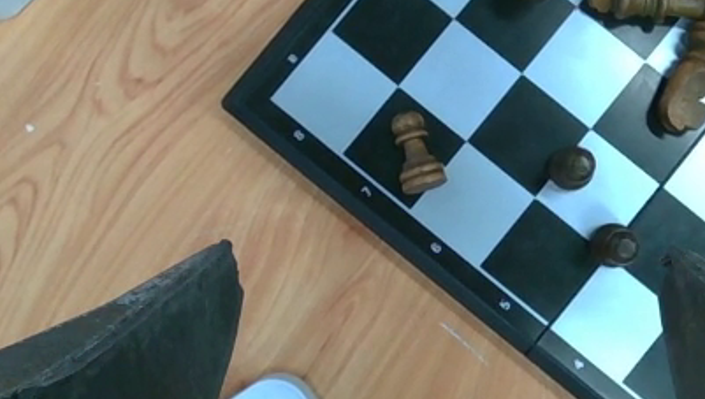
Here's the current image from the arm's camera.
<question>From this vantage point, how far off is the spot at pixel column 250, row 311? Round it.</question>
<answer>I'd say 30 centimetres.</answer>
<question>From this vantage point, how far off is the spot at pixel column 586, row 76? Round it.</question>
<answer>I'd say 26 centimetres.</answer>
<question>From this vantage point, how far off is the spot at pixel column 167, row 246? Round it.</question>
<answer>I'd say 30 centimetres.</answer>
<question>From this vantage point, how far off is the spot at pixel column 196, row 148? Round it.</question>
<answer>I'd say 30 centimetres.</answer>
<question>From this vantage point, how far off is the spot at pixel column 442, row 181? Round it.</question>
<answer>I'd say 26 centimetres.</answer>
